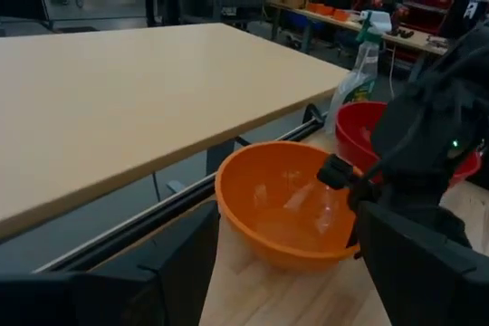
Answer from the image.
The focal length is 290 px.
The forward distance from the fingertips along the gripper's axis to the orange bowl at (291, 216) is 31 centimetres.
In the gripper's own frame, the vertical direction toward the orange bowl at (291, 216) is down.
